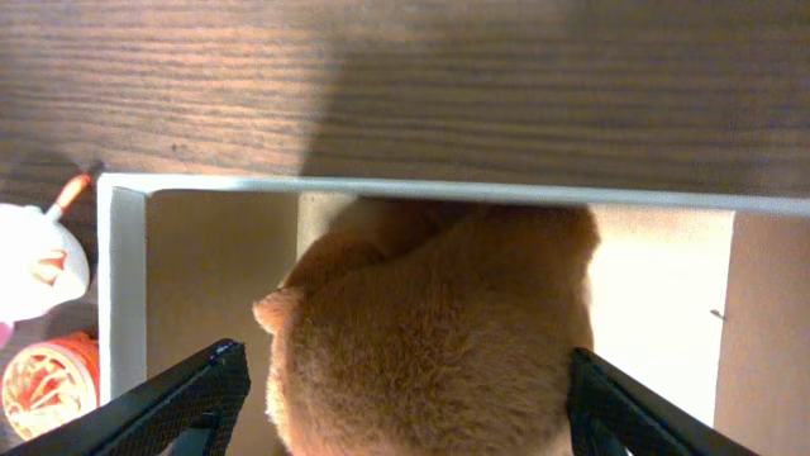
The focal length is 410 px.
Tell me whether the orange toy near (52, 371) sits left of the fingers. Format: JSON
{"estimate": true}
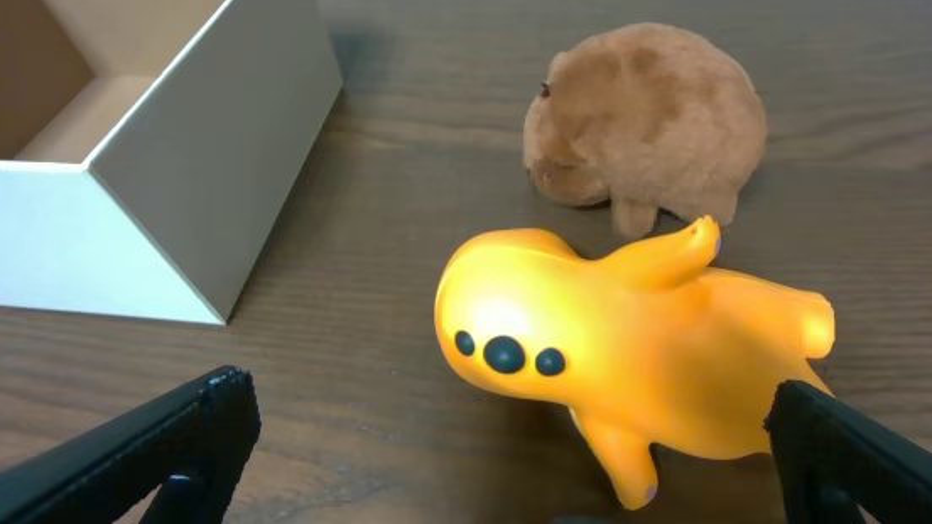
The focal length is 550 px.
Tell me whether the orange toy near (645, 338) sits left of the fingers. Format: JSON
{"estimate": false}
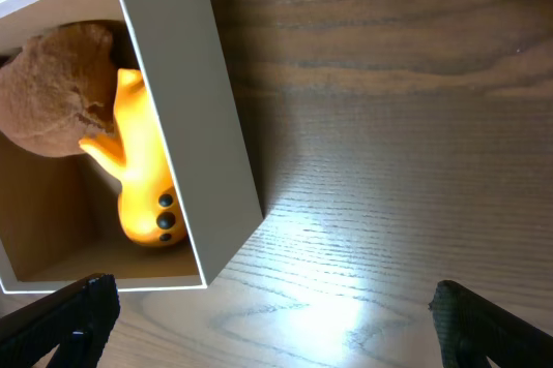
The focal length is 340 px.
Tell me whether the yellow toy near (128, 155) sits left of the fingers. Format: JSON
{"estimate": true}
